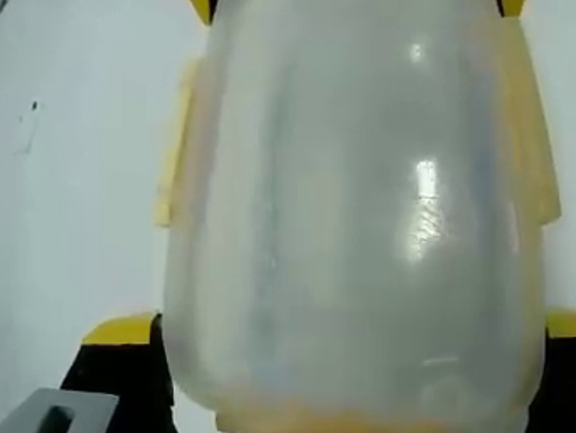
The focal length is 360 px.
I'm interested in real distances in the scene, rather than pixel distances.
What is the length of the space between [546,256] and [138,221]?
8.89 inches

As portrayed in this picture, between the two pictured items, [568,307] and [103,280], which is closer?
[568,307]

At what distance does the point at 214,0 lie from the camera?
0.426 ft

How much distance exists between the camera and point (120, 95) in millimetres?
252

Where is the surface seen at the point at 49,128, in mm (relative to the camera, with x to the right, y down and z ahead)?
(-243, -72, 293)

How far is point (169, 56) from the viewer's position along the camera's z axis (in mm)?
238

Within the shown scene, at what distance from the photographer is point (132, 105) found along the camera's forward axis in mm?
243

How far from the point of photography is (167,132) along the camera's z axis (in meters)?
0.221

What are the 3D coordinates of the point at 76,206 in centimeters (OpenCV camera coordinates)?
(-16.8, 0.0, 24.8)

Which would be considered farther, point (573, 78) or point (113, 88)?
point (113, 88)

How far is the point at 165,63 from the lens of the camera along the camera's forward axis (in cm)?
23.8

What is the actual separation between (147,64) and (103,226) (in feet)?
0.412

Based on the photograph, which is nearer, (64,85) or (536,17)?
(536,17)

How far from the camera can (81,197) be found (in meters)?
0.247

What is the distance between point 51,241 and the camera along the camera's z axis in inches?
10.10

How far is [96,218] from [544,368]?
0.263 m

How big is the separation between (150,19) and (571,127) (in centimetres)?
32.1
